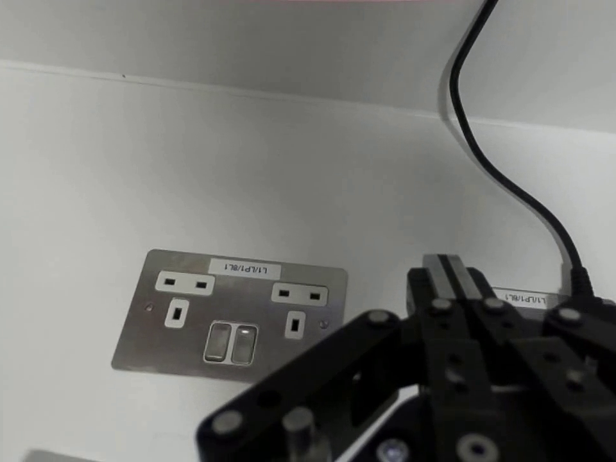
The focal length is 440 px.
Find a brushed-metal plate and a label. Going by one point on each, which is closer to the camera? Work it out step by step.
Brushed-metal plate: at (161, 350), depth ≈ 28.8 cm
Label: at (255, 270), depth ≈ 32.0 cm
Depths: 28.8 < 32.0
Closer to the camera: brushed-metal plate
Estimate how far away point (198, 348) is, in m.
0.29
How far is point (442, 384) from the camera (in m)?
0.09
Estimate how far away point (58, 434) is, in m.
0.26
